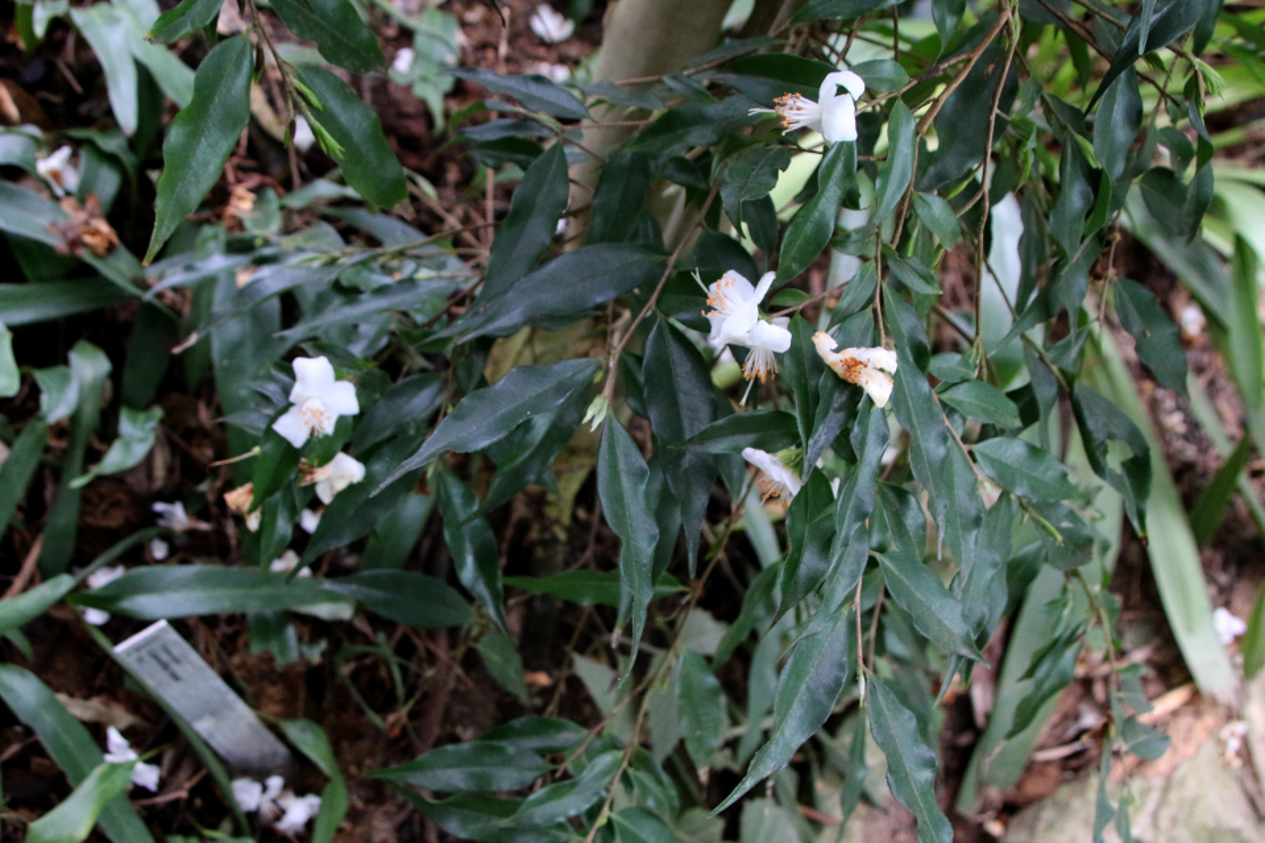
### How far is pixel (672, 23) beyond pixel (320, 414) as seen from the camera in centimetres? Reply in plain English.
8.5 cm more distance.

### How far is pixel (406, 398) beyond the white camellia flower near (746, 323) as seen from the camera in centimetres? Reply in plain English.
12.1 cm more distance.

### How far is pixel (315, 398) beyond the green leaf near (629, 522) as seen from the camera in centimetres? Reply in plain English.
7.5 cm more distance.

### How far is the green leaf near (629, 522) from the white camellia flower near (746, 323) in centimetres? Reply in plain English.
Just about 8.8 cm.

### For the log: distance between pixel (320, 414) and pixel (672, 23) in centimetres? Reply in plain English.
The distance is about 27.9 cm.

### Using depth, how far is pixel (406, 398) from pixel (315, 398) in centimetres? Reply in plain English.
It comes to 4.9 cm.

